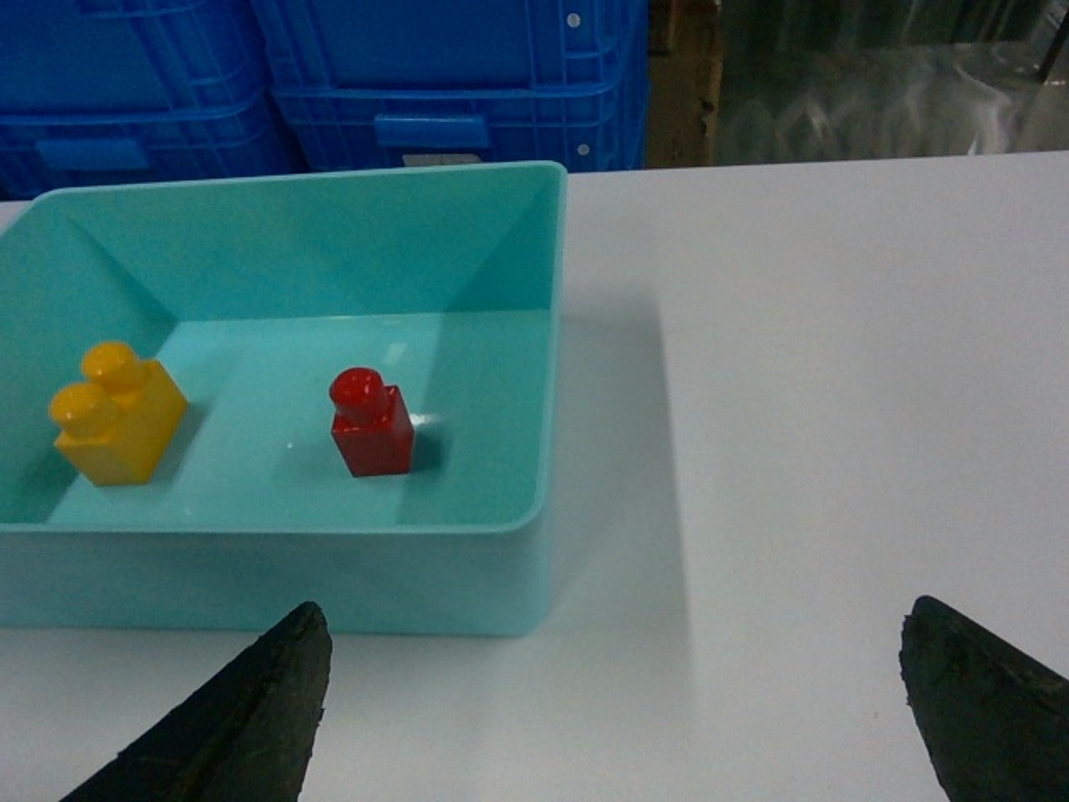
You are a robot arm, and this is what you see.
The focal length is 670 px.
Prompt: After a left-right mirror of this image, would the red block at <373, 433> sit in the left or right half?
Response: Right.

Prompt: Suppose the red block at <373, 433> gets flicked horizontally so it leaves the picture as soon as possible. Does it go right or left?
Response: Left.

